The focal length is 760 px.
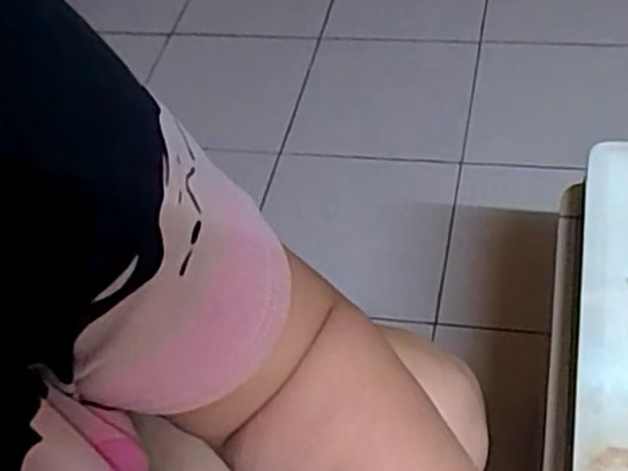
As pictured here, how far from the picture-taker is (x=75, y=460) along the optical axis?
0.269 metres

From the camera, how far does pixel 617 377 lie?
0.473 metres

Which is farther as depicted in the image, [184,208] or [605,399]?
[605,399]

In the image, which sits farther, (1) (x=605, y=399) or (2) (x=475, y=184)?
(2) (x=475, y=184)

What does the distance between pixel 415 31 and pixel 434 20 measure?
0.138 ft

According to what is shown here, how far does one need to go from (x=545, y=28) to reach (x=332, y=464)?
1199 millimetres

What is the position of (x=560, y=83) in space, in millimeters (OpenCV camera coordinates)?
(465, -286, 1410)

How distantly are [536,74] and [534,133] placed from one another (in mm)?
152

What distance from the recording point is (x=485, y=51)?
1.384 meters

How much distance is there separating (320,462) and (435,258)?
0.821 m

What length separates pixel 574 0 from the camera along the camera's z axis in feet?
4.614

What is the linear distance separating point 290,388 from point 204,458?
0.115 metres

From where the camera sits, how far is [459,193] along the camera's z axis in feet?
3.722

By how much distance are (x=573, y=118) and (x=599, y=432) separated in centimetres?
112.4

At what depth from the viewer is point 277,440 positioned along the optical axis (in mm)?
344

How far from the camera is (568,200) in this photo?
2.160 ft

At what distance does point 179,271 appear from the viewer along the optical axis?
269 mm

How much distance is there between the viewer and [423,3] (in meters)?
1.439

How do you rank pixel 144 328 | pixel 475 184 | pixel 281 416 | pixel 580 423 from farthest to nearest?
pixel 475 184, pixel 580 423, pixel 281 416, pixel 144 328

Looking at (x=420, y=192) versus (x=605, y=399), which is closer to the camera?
(x=605, y=399)

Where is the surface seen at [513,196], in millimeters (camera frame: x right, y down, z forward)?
(297, -58, 1112)

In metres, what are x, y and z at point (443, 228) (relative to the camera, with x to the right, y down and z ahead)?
(0.195, -0.010, 1.126)

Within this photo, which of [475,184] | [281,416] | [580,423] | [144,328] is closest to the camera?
[144,328]
